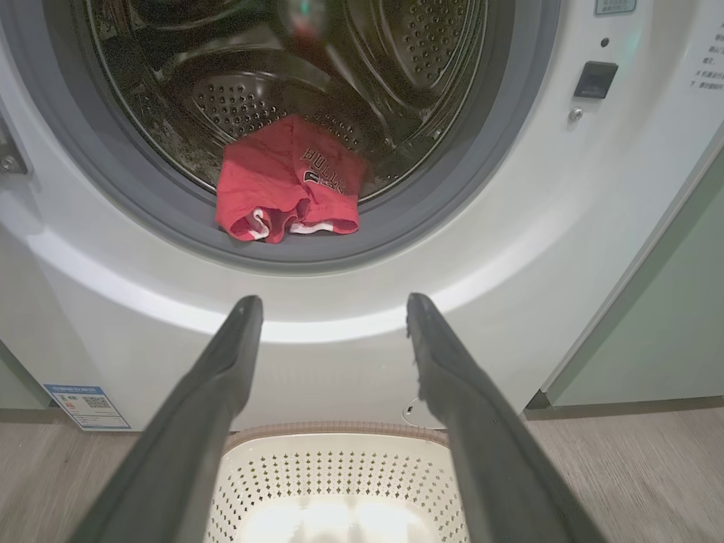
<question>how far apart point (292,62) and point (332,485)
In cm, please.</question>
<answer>58.2 cm.</answer>
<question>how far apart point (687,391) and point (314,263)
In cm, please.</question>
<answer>56.8 cm.</answer>
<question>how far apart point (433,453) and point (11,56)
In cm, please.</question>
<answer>48.9 cm.</answer>
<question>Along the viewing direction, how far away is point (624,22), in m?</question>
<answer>0.220 m.</answer>
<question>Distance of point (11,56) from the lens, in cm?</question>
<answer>20.1 cm.</answer>
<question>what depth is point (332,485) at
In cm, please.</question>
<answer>46.7 cm.</answer>
